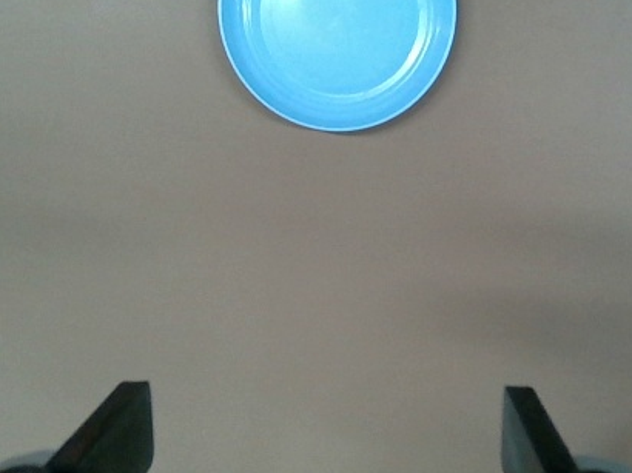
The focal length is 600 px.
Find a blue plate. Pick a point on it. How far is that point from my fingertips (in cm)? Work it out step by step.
Where the fingertips would meet: pixel (333, 399), depth ≈ 16.4 cm
Blue plate: pixel (339, 3), depth ≈ 51.3 cm
Forward = object depth - fingertip depth = 51.3 - 16.4 = 34.9 cm
Right of the fingertips ≈ -1.7 cm
Down from the fingertips ≈ -21.4 cm
Distance = sqrt(forward^2 + right^2 + down^2) = sqrt(34.9^2 + (-1.7)^2 + (-21.4)^2) = 41.0 cm
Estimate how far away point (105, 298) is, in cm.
57.2
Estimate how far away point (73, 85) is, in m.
0.534
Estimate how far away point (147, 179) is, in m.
0.550
